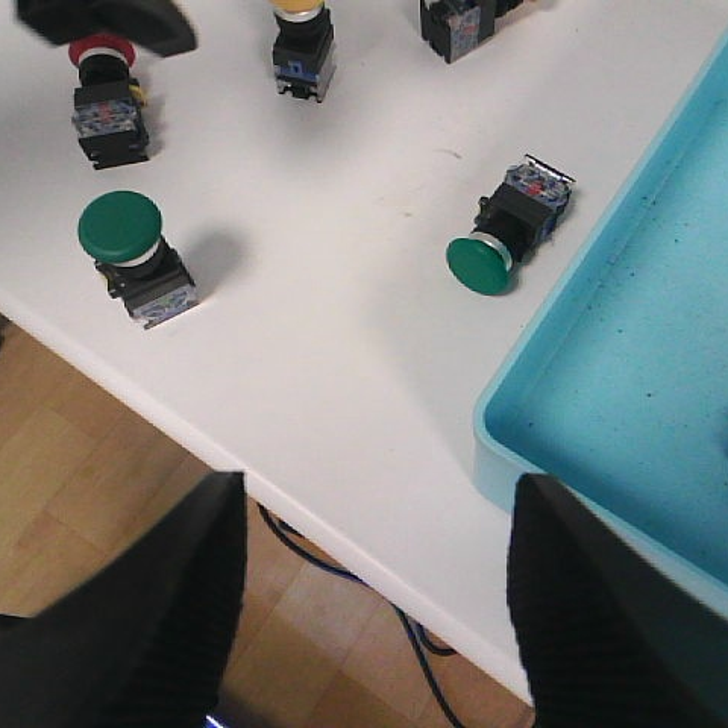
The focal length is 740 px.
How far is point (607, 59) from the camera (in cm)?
48.3
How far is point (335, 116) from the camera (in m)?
0.47
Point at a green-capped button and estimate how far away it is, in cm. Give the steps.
Location: (119, 228)
Edges: (78, 227), (161, 227)
Apparent size = 161 − 78 = 83 px
True size ≈ 3.7 cm
Distance from the camera = focal length × true size / apparent size = 740 × 3.7 / 83 = 33.0 cm
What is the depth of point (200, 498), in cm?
10.1
